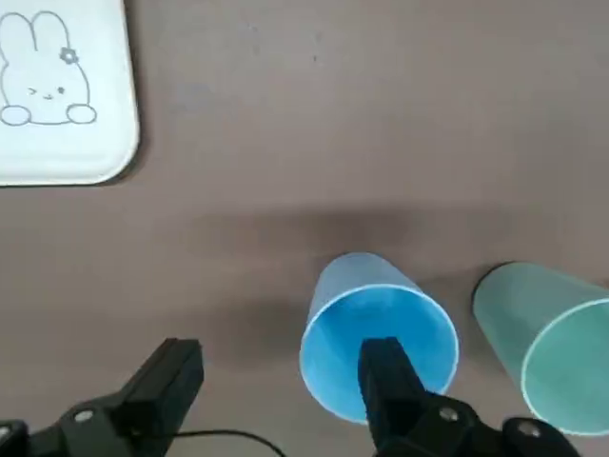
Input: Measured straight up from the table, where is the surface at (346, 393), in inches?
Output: Its height is 2.9 in.
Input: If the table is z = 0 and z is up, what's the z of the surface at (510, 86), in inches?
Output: Its height is 0.0 in.
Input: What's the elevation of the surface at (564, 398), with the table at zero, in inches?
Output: It's 2.6 in up.
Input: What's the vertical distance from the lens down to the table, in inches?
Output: The camera is at 9.4 in.
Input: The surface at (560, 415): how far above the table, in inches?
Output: Its height is 3.1 in.
